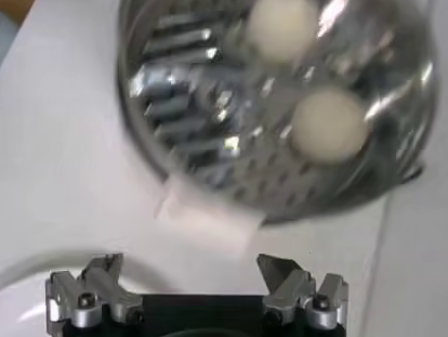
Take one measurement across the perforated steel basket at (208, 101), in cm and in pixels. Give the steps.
True span ≈ 28.8 cm
Opposite edges: (121, 99), (435, 99)
Span in pixels = 435 - 121 = 314 px
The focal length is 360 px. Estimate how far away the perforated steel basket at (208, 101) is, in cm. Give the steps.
Distance from the camera = focal length × true span / span in pixels = 360 × 28.8 / 314 = 33.0 cm
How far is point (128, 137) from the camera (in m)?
0.490
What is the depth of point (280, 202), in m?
0.353
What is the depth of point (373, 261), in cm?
51.2
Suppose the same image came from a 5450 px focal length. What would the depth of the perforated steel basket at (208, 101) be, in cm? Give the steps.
Distance from the camera = focal length × true span / span in pixels = 5450 × 28.8 / 314 = 499.9 cm
